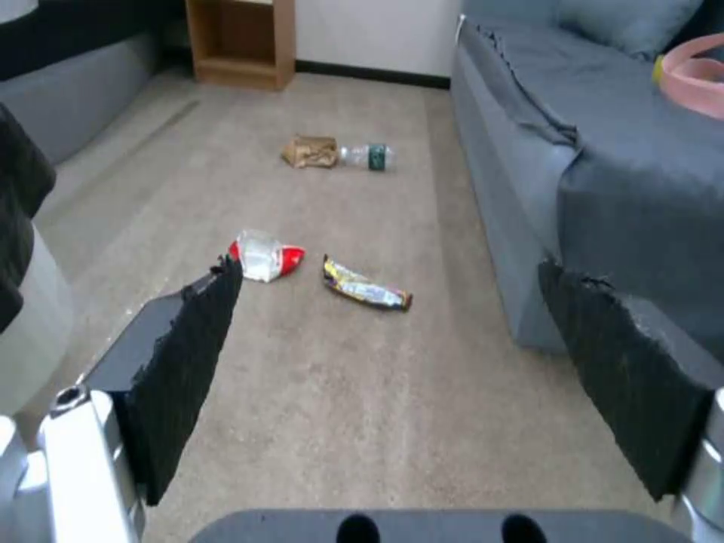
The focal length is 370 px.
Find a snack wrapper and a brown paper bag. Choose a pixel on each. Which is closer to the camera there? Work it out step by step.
Snack wrapper: pixel (353, 285), depth ≈ 77.9 cm
Brown paper bag: pixel (305, 151), depth ≈ 117.5 cm
Compare the depths: 77.9 < 117.5
Closer to the camera: snack wrapper
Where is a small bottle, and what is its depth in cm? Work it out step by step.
Location: (375, 157)
Opposite edges: (339, 157), (394, 157)
Size in pixels = 394 − 339 = 55 px
Physical size ≈ 17.8 cm
Depth = focal length × physical size / size in pixels = 370 × 17.8 / 55 = 119.7 cm
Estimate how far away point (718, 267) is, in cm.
52.0
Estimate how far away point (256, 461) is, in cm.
52.2
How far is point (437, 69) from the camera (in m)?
1.902
